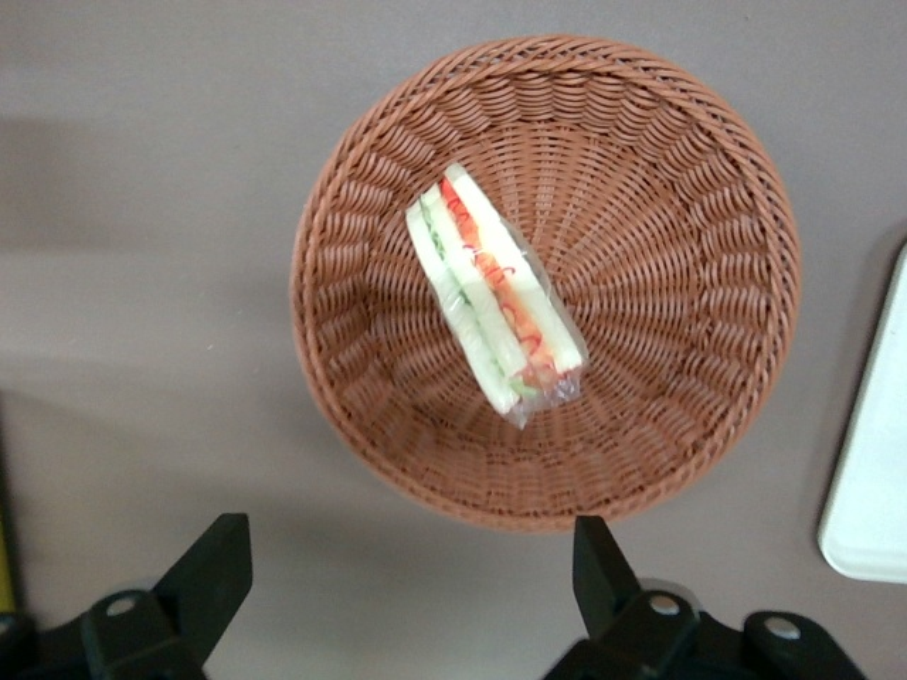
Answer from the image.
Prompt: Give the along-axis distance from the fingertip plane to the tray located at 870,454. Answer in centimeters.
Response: Around 21.6 centimeters forward.

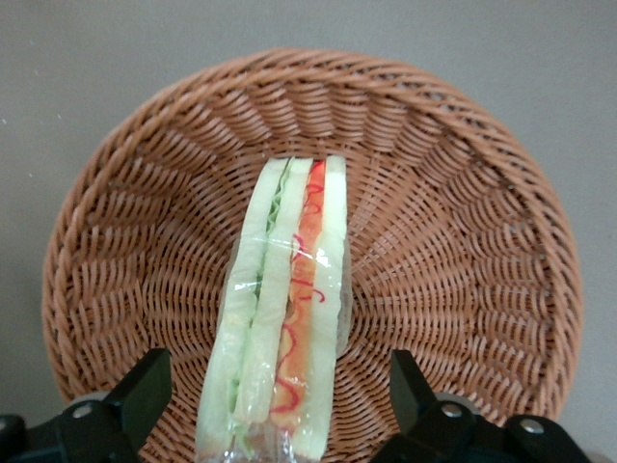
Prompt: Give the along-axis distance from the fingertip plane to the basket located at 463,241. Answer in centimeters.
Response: Around 7.9 centimeters forward.

